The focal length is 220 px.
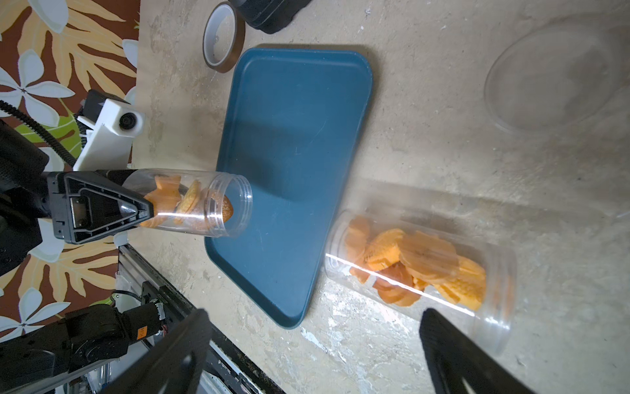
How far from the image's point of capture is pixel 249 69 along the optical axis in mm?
322

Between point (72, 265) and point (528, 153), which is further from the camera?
point (72, 265)

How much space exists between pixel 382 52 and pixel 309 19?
109 mm

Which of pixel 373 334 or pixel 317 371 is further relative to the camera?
pixel 317 371

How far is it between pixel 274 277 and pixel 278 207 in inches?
3.55

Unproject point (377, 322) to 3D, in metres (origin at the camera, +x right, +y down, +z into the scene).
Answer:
(0.065, 0.119, 0.223)

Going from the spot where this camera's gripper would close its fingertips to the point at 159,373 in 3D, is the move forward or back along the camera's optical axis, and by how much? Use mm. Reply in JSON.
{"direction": "back", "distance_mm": 29}

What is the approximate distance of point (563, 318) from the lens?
151 mm

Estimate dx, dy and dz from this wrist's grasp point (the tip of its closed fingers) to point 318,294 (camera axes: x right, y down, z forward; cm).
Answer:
(0.5, 5.8, 16.8)

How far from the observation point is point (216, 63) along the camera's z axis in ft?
1.187

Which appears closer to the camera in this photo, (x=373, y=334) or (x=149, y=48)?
(x=373, y=334)

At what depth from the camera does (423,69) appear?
0.646ft

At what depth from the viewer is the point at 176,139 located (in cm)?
45.8

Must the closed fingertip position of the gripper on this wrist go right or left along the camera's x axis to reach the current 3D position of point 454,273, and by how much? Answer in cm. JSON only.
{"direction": "right", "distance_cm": 9.7}

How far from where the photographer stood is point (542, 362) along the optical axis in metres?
0.157

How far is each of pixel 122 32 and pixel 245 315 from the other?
738 mm

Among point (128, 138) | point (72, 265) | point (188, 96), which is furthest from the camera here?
point (72, 265)

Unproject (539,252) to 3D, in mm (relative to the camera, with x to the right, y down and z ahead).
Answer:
(161, 37, 157)

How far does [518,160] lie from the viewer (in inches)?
6.41

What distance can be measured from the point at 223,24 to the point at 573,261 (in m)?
0.492

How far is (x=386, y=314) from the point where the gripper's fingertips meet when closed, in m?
0.154

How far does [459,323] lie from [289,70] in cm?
30.1

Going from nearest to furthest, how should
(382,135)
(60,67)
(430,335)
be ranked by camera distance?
(430,335) < (382,135) < (60,67)

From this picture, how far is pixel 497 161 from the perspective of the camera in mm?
170

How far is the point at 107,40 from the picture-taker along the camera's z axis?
560mm

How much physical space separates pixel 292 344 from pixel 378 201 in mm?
209

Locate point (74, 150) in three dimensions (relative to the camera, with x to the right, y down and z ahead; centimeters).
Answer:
(-59.4, -10.6, 54.7)
